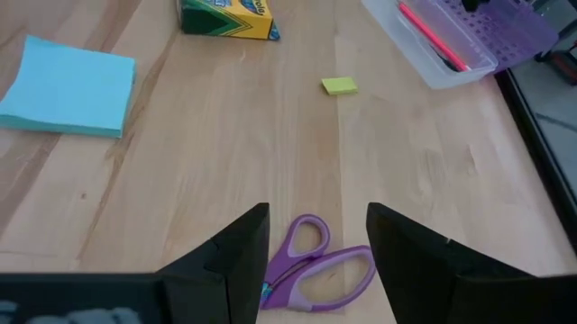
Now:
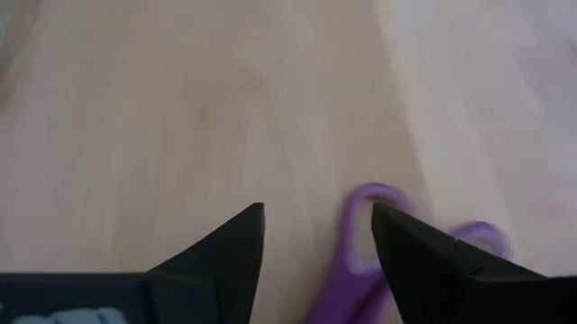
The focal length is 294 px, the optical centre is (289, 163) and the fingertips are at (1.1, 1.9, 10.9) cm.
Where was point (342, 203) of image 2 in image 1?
[290, 223]
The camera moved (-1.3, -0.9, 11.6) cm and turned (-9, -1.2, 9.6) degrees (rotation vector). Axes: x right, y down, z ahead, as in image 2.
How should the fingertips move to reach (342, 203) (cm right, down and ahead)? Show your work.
In image 1: (290, 223)
Lens distortion: small
Without the rotation = (290, 223) rotated by (9, 1.2, -9.6) degrees = (302, 175)
Parallax in x = 302 − 342 = -40 px
Pixels from centre = 302 − 289 = 13 px
Depth = (focal length × move right − pixels from centre × move ahead) / parallax = (294 × (-1.3) − 13 × 11.6) / (-40) = (-382.2 − 150.8) / (-40) = -533 / (-40) = 13.3 cm
Right of the camera = (x − centre x) × depth / focal length = (342 − 289) × 13.3 / 294 = 2.4 cm
Down from the camera = (y − centre y) × depth / focal length = (203 − 163) × 13.3 / 294 = 1.8 cm
Offset = (right, down, depth) − fingertips = (2.4, 1.8, 13.3) − (1.1, 1.9, 10.9) = (1.3, -0.1, 2.4) cm
Between the fingers? no
